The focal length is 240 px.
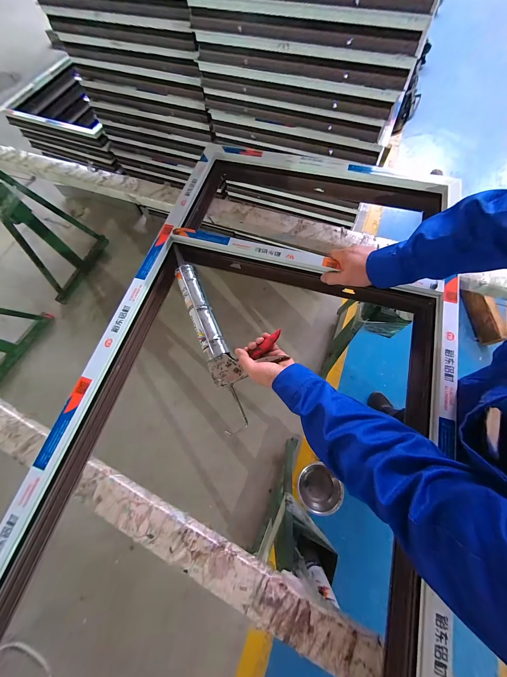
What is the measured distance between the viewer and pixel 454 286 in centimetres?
47.6

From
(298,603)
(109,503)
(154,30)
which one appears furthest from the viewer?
(154,30)

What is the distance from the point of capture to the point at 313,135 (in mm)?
853

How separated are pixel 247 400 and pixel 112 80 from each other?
5.176 ft

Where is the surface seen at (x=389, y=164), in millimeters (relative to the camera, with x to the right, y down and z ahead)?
(1059, -1345, 1856)

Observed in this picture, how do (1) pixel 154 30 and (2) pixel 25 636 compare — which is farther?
(2) pixel 25 636

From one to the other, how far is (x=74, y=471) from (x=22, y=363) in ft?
4.324

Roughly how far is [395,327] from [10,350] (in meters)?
1.989

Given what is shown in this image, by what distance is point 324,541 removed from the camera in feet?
1.955

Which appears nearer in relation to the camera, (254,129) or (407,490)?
(407,490)

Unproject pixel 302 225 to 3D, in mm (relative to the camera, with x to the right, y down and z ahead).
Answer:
(131, -303, 643)

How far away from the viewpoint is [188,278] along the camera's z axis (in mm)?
549

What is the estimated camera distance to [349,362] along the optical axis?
1.317m

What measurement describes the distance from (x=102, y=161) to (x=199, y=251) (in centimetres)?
139.2

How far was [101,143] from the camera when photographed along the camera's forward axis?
132.6 centimetres

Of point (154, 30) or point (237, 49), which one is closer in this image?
point (237, 49)

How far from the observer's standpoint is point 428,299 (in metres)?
0.519

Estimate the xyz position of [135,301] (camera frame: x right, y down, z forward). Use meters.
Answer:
(-0.255, -0.079, 0.518)

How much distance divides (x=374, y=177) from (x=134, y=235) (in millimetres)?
1664

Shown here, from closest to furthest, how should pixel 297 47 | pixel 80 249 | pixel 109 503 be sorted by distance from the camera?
pixel 109 503, pixel 297 47, pixel 80 249

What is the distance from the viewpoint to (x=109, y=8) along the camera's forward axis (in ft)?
2.763

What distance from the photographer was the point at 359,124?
0.778 m

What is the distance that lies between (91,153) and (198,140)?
786 millimetres
